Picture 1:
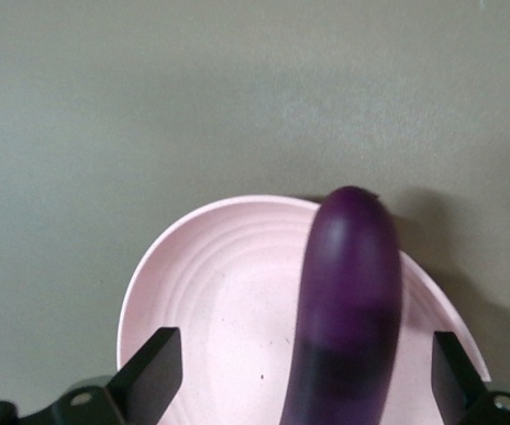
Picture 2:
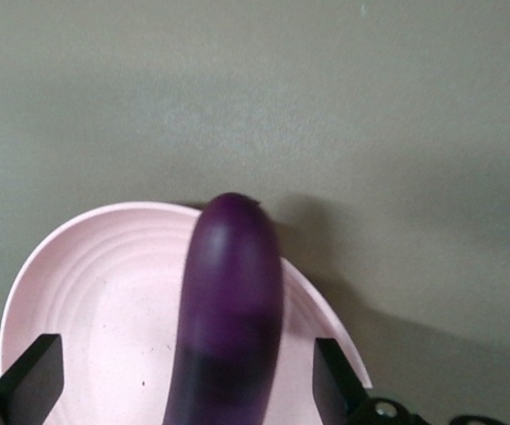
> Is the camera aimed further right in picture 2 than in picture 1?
Yes.
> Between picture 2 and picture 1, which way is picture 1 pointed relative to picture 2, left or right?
Left.
